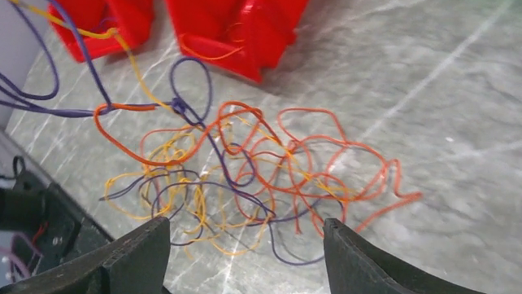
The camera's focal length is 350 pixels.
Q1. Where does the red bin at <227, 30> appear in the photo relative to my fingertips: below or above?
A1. Above.

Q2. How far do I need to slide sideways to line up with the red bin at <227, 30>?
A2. Left 1.3 inches.

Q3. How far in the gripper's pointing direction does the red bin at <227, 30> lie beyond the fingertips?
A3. 12.3 inches.

